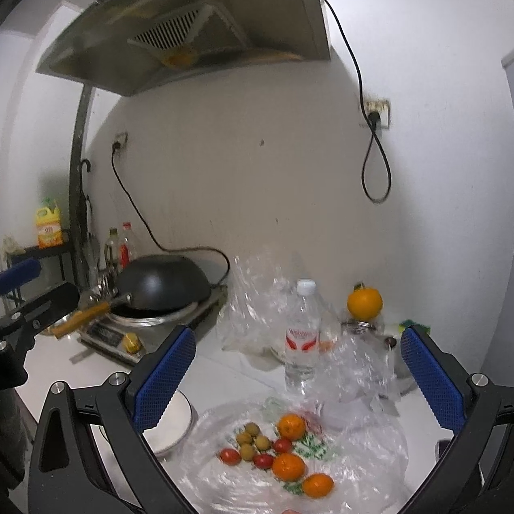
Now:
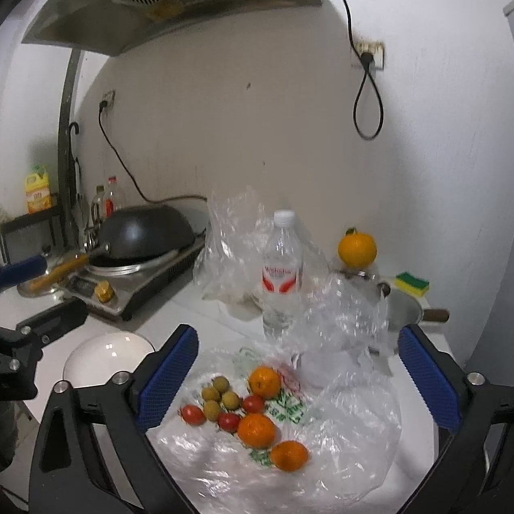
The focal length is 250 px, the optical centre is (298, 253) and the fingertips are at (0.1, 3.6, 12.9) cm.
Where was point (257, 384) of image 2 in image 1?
[286, 429]
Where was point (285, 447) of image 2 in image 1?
[313, 479]
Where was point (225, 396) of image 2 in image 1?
[257, 440]
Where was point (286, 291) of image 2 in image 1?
[307, 349]
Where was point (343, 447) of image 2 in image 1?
[361, 476]
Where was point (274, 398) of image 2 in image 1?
[299, 440]
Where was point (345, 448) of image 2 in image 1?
[363, 476]
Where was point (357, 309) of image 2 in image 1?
[369, 364]
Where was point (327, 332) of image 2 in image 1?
[344, 384]
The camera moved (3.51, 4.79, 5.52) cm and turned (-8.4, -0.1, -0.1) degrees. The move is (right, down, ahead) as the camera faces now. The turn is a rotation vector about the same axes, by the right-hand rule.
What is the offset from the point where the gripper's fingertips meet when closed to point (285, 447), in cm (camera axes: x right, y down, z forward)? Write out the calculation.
In image 1: (313, 479)
Lens distortion: too large to triangulate
Estimated depth ≈ 20.2 cm
Right of the camera ≈ -1.4 cm
Down from the camera ≈ 20.4 cm
Offset = (right, down, depth) − fingertips = (-1.4, 20.4, 20.2) − (0.1, 3.6, 12.9) = (-1.5, 16.8, 7.3) cm
Between the fingers? no
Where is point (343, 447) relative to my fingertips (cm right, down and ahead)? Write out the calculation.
In image 1: (361, 476)
Lens distortion: too large to triangulate
Estimated depth ≈ 21.3 cm
Right of the camera ≈ 5.1 cm
Down from the camera ≈ 21.8 cm
Offset = (right, down, depth) − fingertips = (5.1, 21.8, 21.3) − (0.1, 3.6, 12.9) = (5.0, 18.2, 8.4) cm
Between the fingers? no
